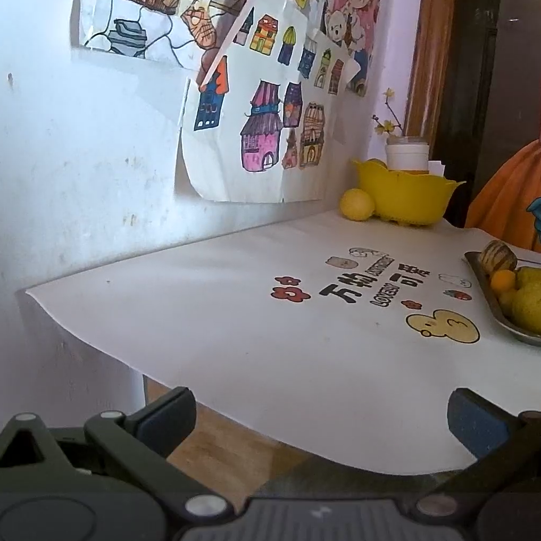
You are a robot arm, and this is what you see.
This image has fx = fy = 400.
In a left-right mirrored copy of this photo, which side shows the white jar, right or left?
Answer: left
Would the right arm have the shorter reach to the yellow bowl at (405, 199), if arms stood at the photo's left and right edges?
Answer: yes
